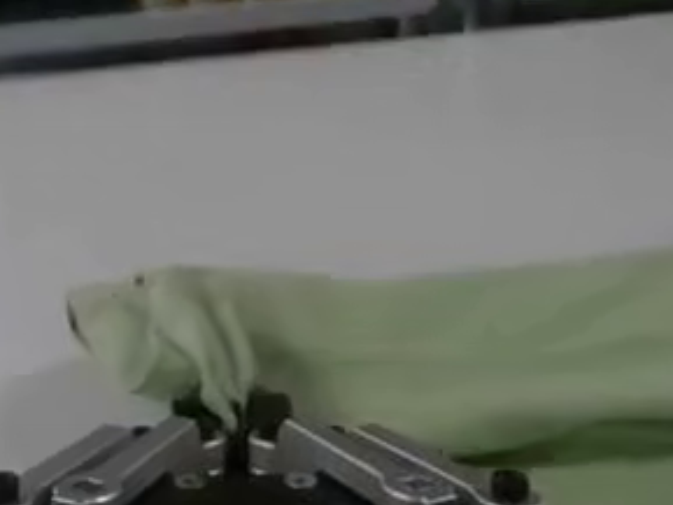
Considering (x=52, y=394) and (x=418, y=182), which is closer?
(x=52, y=394)

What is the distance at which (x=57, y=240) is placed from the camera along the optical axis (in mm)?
369

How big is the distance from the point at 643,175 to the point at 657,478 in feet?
0.685

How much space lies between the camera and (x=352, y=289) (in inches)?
12.15

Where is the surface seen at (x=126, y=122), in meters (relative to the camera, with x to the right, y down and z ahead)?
(-0.143, -0.089, 0.506)

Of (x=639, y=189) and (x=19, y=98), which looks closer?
(x=639, y=189)

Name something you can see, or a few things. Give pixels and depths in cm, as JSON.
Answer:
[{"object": "shirt", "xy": [555, 361], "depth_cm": 29.3}]

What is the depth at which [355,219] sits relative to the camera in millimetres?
383

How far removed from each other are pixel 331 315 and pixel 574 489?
98 millimetres

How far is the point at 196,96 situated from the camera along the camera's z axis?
54.1cm

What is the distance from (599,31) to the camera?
0.632 m

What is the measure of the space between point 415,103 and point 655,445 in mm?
304

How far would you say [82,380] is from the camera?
27.8cm

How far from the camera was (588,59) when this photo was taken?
579 millimetres

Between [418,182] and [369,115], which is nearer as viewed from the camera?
[418,182]

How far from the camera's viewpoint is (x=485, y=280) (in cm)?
32.1

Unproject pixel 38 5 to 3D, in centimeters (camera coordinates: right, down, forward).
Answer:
(-43.8, -36.5, 106.1)

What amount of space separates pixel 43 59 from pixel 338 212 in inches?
41.17
